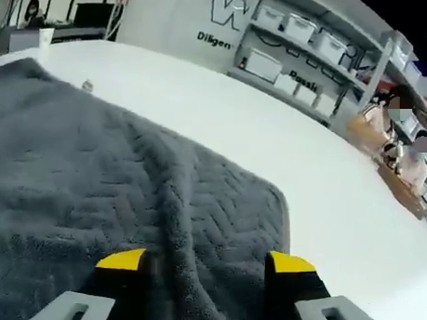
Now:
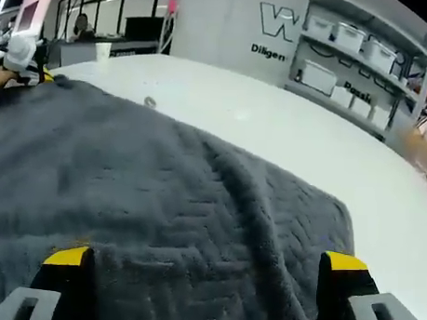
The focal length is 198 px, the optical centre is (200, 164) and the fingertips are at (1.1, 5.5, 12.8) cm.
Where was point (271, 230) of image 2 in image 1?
[180, 211]
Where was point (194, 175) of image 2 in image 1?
[112, 156]
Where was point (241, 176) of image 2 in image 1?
[160, 156]
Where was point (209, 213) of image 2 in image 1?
[120, 194]
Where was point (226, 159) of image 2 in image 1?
[148, 140]
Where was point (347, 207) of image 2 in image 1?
[283, 193]
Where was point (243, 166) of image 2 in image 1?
[166, 147]
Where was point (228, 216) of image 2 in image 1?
[141, 197]
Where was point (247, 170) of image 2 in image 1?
[170, 152]
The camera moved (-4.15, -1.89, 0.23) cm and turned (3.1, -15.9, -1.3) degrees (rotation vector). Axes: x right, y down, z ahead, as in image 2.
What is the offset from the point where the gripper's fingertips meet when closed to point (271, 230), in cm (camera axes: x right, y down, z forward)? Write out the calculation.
In image 1: (180, 211)
Lens distortion: too large to triangulate
Estimated depth ≈ 15.4 cm
Right of the camera ≈ 6.0 cm
Down from the camera ≈ 5.6 cm
Offset = (right, down, depth) − fingertips = (6.0, 5.6, 15.4) − (1.1, 5.5, 12.8) = (4.9, 0.1, 2.6) cm
Between the fingers? no
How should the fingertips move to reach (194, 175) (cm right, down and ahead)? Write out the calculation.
In image 1: (112, 156)
Lens distortion: too large to triangulate
Estimated depth ≈ 20.9 cm
Right of the camera = (x − centre x) × depth / focal length = (194 − 200) × 20.9 / 198 = -0.6 cm
Down from the camera = (y − centre y) × depth / focal length = (175 − 164) × 20.9 / 198 = 1.2 cm
Offset = (right, down, depth) − fingertips = (-0.6, 1.2, 20.9) − (1.1, 5.5, 12.8) = (-1.7, -4.3, 8.1) cm
Between the fingers? no
